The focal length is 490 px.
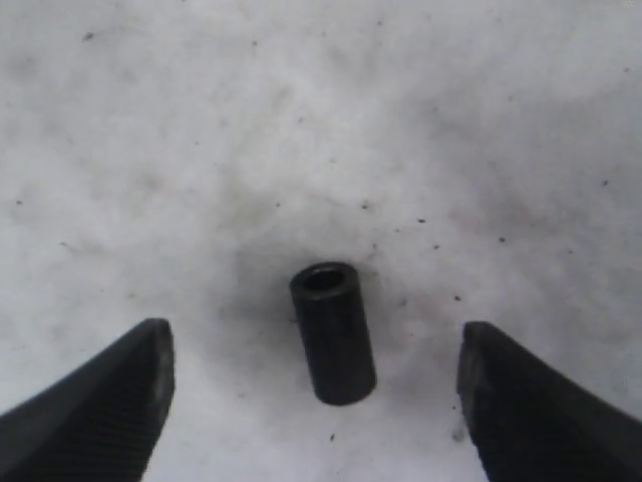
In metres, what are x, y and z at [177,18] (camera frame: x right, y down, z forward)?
(-0.033, -0.046, 0.113)

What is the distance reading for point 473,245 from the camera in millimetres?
128

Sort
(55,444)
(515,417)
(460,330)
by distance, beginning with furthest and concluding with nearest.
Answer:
(460,330) → (515,417) → (55,444)

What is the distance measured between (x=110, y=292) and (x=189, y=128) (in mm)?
57

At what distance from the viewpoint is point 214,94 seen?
11.9 cm

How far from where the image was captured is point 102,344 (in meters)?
0.151

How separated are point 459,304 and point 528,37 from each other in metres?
0.069

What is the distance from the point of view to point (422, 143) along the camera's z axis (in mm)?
119

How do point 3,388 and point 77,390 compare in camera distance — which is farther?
point 3,388

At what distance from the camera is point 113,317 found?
0.482ft

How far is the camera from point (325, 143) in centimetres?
12.1

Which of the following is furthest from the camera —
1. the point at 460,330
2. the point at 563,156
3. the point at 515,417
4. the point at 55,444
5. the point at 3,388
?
the point at 3,388

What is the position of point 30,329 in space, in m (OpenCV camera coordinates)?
(-0.089, 0.034, 0.151)

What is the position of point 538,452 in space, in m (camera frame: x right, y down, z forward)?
(0.037, 0.039, 0.084)

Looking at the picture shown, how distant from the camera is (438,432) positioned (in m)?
0.154

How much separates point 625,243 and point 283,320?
0.093 metres

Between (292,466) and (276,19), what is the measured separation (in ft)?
0.455

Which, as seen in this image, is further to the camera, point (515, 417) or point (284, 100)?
point (284, 100)

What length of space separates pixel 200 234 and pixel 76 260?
3.8 centimetres

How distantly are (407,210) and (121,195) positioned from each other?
2.98 inches

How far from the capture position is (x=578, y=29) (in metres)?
0.106

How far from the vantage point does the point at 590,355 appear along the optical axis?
0.139 metres

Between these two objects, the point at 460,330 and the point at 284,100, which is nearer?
the point at 284,100
